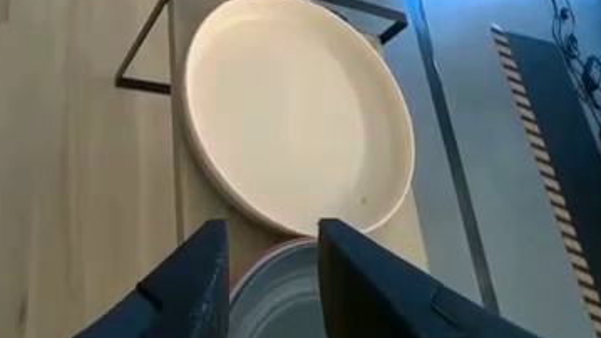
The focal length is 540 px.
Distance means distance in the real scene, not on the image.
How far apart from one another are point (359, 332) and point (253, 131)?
0.299 metres

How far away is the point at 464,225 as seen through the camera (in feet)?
6.736

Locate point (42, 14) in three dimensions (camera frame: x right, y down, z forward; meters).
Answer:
(-0.241, -0.145, 0.476)

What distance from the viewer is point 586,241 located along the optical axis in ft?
8.022

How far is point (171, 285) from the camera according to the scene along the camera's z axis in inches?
2.92

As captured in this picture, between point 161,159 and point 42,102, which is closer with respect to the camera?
point 42,102

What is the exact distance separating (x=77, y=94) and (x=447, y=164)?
1.815 meters

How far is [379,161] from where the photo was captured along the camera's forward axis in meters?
0.434

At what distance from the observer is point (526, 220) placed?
2273 mm

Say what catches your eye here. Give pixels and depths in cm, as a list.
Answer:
- grey plate (270,323): 29.7 cm
- cream plate (298,111): 40.7 cm

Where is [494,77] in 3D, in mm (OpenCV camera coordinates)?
(851, -409, 2537)

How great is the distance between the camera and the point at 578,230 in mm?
2446

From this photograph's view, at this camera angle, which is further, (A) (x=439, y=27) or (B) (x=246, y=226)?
(A) (x=439, y=27)

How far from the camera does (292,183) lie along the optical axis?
37.9cm

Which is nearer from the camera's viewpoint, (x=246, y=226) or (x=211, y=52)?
(x=246, y=226)

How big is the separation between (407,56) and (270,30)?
1916 millimetres

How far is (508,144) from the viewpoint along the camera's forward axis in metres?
2.396

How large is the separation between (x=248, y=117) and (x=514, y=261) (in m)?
1.971
